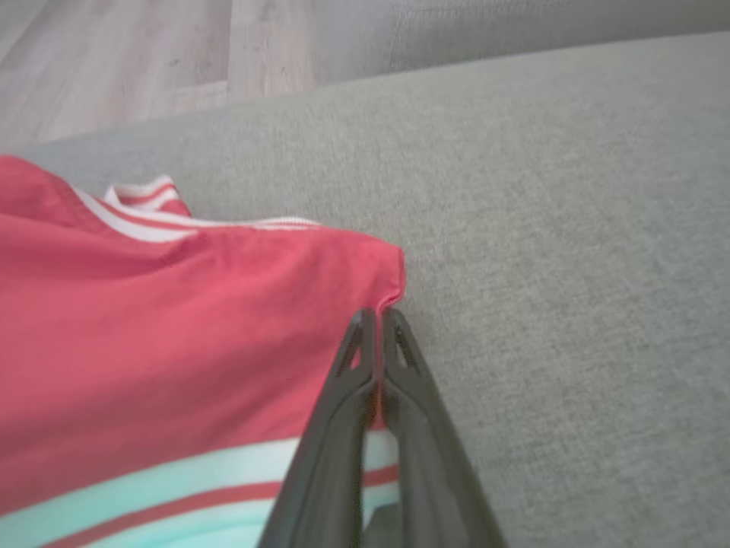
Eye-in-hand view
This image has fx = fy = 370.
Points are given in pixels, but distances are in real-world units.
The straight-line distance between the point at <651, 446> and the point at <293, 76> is 109 cm.
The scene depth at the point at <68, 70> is 112 cm.
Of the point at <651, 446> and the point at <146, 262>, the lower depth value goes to the point at <651, 446>.
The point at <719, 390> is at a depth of 10 cm.
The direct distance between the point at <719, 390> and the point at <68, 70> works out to 156 cm.
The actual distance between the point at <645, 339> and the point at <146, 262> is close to 17 cm.
